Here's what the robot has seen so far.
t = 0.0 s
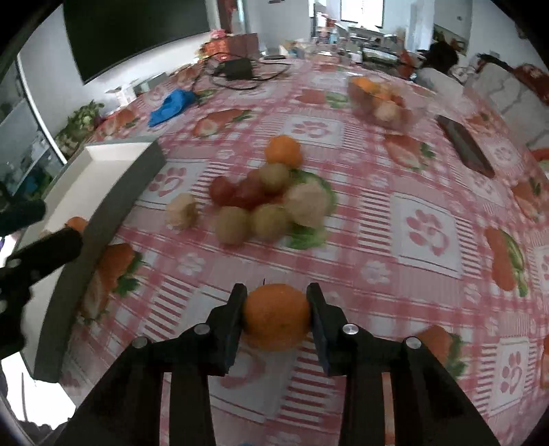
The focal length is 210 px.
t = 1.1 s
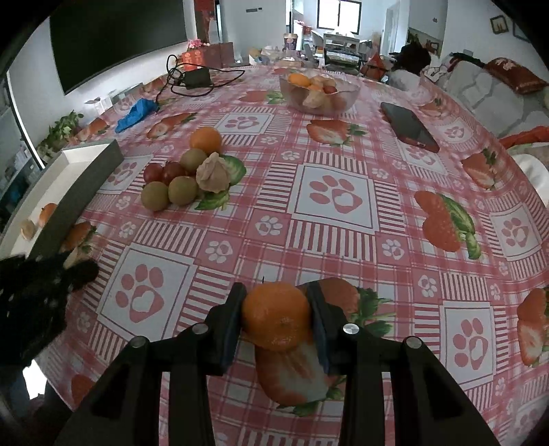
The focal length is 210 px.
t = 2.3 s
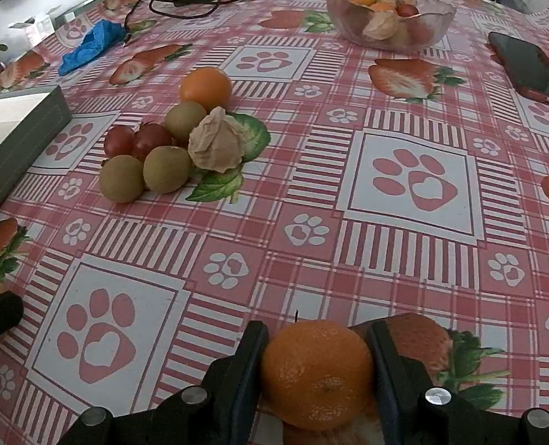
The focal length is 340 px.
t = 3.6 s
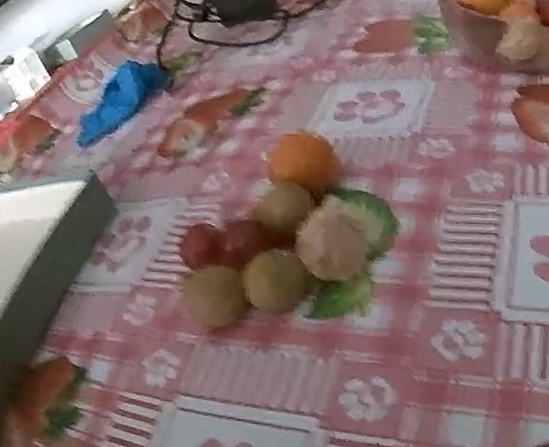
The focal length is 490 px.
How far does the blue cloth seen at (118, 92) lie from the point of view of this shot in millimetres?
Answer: 492
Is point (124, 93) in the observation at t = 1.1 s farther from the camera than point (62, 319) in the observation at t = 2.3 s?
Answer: yes
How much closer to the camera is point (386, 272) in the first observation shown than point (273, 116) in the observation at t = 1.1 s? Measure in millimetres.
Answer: 141
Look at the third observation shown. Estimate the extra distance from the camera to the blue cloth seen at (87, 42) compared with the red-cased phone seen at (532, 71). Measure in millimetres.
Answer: 144
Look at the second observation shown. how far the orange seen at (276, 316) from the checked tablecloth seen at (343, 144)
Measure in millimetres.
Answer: 212
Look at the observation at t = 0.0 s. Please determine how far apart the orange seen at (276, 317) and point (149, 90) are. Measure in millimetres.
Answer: 520
